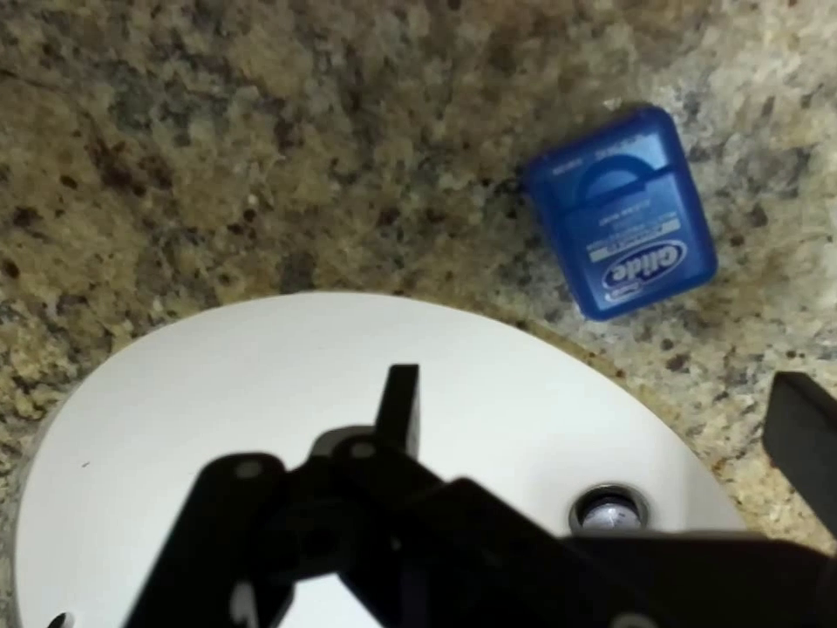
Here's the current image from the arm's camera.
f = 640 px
(1) Determine whether the small blue box is narrower than 3.7 inches. (yes/no)
Solution: yes
